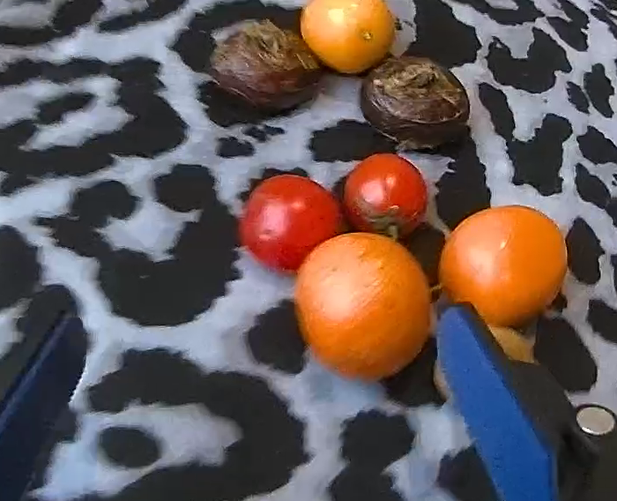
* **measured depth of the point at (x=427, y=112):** 7.5in
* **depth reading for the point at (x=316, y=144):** 7.8in
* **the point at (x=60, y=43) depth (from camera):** 8.1in
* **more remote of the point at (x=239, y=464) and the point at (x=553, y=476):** the point at (x=239, y=464)
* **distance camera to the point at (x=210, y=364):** 5.9in
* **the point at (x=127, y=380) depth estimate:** 5.7in
